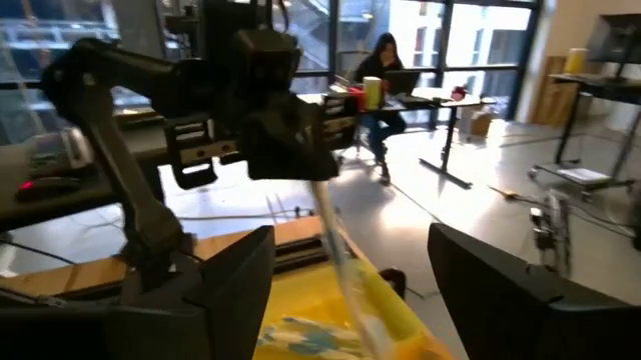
camera to the spot at <574, 54> distance pls About 2.68 m.
Depth-wise, the spot at <198, 212> or the spot at <272, 42>: which comes first? The spot at <272, 42>.
At what distance from the camera does the spot at <485, 94> appear? About 4.75 m.
which one closer to camera, the spot at <456, 168> or the spot at <414, 228>? The spot at <414, 228>.
Give me the depth of the spot at <570, 117>. About 3.06 m.
distance from the spot at <574, 54> to the spot at <570, 117>? About 0.64 m.
